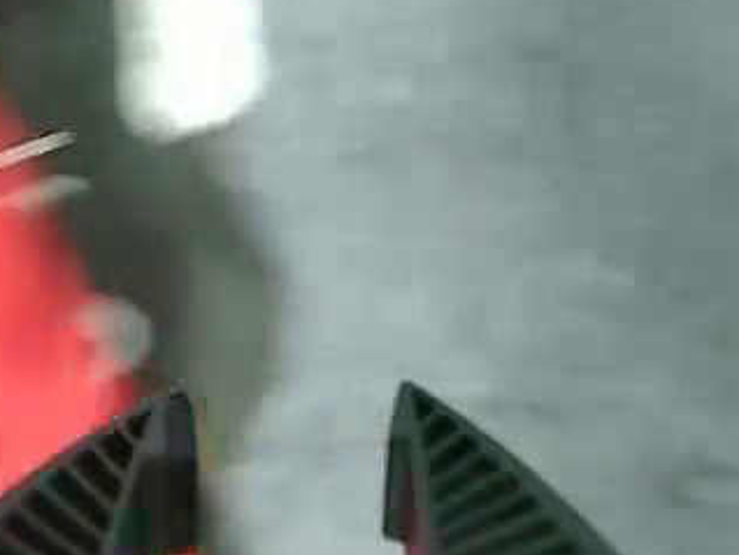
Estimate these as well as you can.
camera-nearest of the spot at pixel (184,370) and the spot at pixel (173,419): the spot at pixel (173,419)
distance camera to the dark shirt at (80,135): 25.3 centimeters
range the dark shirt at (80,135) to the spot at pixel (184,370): 6.4 centimeters
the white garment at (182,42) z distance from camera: 27.8 centimeters
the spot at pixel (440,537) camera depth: 10.5 centimeters
